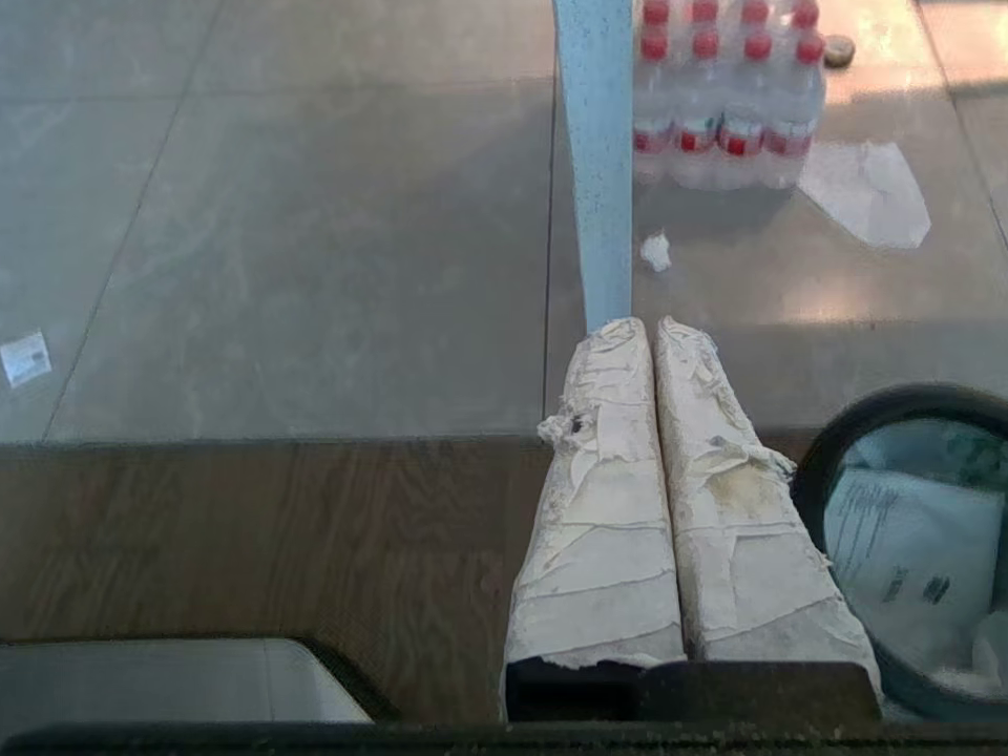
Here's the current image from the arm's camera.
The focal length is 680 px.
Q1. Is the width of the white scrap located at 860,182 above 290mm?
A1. nope

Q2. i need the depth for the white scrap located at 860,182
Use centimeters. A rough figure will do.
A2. 98cm

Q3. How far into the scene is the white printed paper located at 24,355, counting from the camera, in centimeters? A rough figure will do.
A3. 88cm

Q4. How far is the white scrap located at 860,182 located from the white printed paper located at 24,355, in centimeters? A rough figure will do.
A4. 117cm

